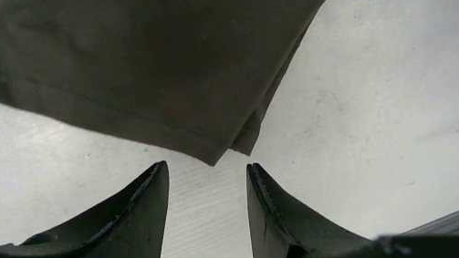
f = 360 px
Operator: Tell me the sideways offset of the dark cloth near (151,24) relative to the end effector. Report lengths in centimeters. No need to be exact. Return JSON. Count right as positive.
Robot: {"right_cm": -4}
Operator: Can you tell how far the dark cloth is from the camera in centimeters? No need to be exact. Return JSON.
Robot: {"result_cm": 21}
